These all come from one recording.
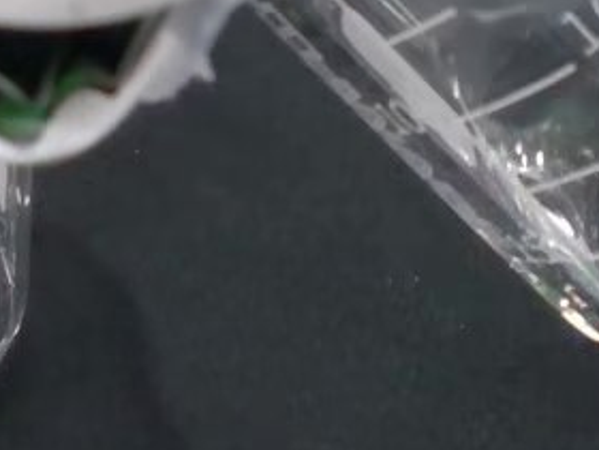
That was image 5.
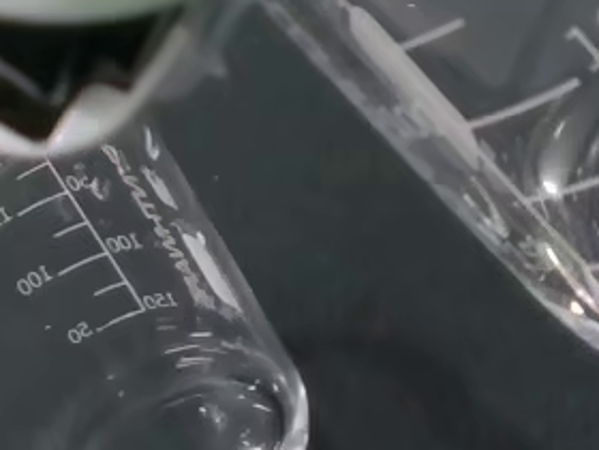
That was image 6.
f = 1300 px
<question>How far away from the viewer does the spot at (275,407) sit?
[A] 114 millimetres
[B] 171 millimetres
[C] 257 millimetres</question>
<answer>C</answer>
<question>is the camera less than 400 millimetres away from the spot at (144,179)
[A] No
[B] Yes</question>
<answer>B</answer>
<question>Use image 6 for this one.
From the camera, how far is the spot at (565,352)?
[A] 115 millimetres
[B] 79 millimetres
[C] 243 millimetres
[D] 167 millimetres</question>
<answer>C</answer>
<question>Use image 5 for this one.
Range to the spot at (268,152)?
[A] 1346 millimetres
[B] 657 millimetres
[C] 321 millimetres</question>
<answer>C</answer>
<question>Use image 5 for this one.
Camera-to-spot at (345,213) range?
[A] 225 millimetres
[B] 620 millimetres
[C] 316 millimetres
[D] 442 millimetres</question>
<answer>C</answer>
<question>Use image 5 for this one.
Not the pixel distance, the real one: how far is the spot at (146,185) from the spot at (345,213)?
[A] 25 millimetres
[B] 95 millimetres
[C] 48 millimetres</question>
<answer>C</answer>
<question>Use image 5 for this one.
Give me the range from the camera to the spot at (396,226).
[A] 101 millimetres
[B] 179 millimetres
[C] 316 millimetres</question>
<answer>C</answer>
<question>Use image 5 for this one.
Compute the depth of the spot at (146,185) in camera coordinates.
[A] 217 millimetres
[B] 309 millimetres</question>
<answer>B</answer>
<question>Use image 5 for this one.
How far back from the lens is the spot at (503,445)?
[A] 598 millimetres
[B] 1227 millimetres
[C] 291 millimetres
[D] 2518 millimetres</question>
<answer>C</answer>
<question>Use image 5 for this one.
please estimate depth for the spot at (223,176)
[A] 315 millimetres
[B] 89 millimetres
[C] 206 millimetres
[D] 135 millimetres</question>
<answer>A</answer>
